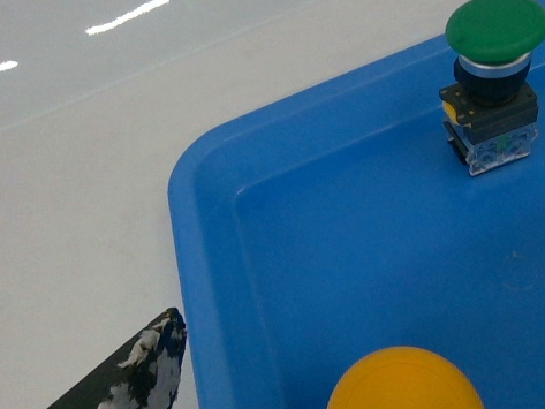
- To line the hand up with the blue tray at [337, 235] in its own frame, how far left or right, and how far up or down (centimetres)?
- 0.8 cm to the left / 5.7 cm down
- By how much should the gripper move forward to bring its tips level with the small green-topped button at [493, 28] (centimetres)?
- Around 11.7 cm
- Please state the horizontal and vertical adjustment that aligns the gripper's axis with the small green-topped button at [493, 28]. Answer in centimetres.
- 5.3 cm to the right / 4.3 cm up
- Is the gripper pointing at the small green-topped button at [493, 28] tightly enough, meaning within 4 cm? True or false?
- False
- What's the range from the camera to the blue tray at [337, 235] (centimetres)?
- Around 23.4 cm
